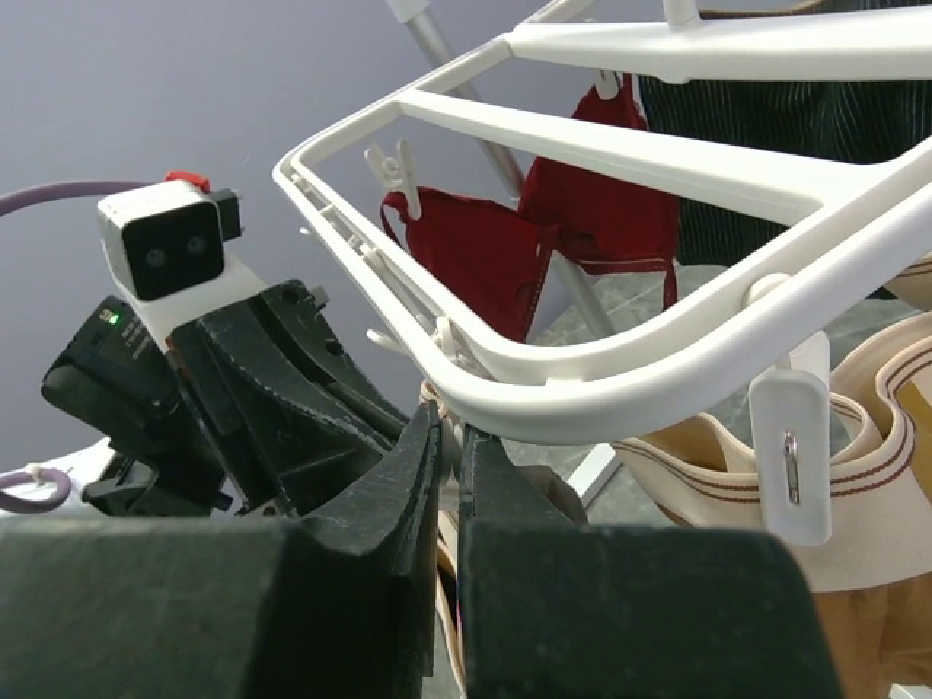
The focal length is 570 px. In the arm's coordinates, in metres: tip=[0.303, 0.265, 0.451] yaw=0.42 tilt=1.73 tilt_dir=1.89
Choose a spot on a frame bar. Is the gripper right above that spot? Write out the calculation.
Frame bar: pixel (625, 386)
Going straight down, the gripper lands at: (457, 417)
Gap right in the image ≈ 0.047 m
Gap up in the image ≈ -0.029 m (measured in the arm's xy plane; from this camera angle, the point appears above the landing spot)
Image right, in the arm's axes = (cos(yaw), sin(yaw)) = (cos(0.42), sin(0.42)) = (0.913, 0.408)
Image up, in the arm's axes = (-sin(yaw), cos(yaw)) = (-0.408, 0.913)
Move = gap right × image right + gap up × image up = 0.047 × (0.913, 0.408) + (-0.029) × (-0.408, 0.913) = (0.055, -0.007) m
New position = tip + move = (0.303, 0.265) + (0.055, -0.007) = (0.358, 0.258) m
Length of the move = √(0.055² + (-0.007)²) = 0.055 m
Lined up (within 0.02 m)? 0.055 ≥ 0.02, so no
